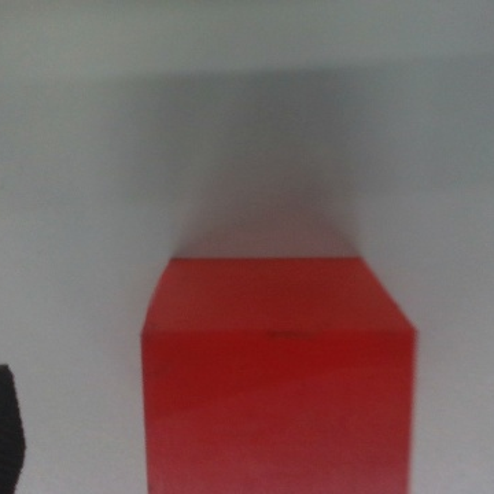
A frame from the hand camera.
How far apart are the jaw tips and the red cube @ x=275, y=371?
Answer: 1.3 cm
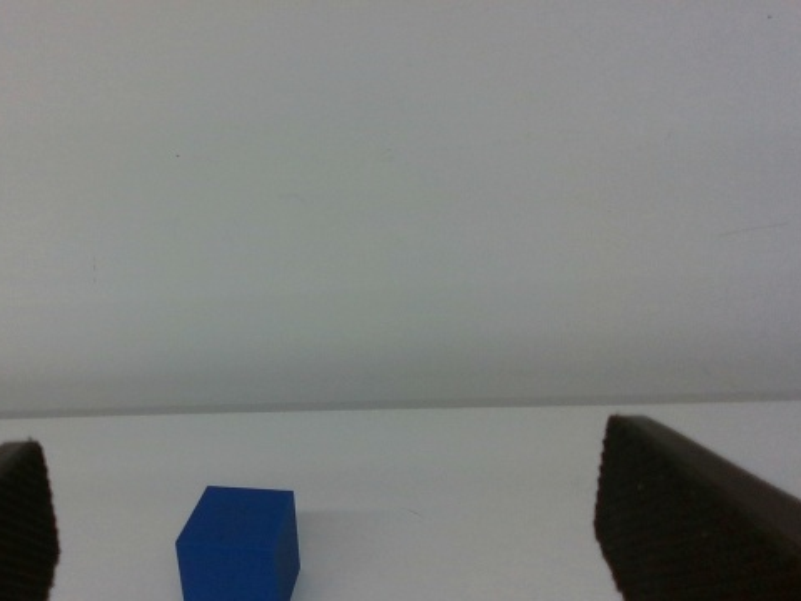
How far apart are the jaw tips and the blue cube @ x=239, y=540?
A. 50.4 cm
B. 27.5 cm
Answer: B. 27.5 cm
